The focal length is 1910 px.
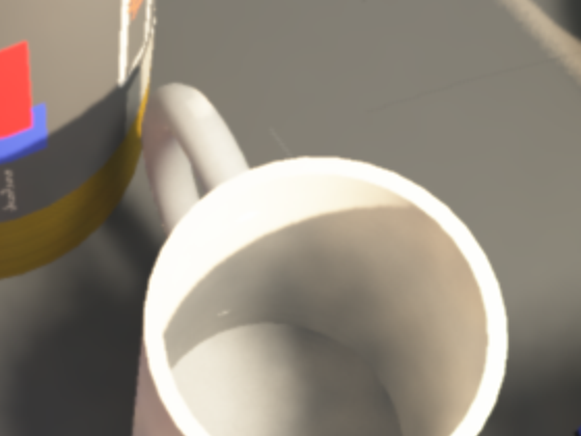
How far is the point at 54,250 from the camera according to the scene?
1.470 feet

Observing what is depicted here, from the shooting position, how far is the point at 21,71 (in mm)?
345

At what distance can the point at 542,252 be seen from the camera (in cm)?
46.8

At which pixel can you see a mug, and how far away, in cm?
[299,353], 44.9 cm

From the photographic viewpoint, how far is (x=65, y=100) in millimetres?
369
